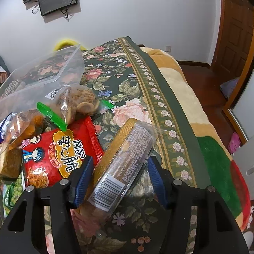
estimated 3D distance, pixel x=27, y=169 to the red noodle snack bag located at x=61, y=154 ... 5.1 centimetres.
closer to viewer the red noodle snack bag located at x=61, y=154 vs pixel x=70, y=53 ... The red noodle snack bag located at x=61, y=154.
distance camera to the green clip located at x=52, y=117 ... 13.3 centimetres.
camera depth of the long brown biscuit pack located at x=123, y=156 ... 9.9 centimetres.
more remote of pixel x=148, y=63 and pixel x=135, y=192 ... Pixel x=148, y=63.
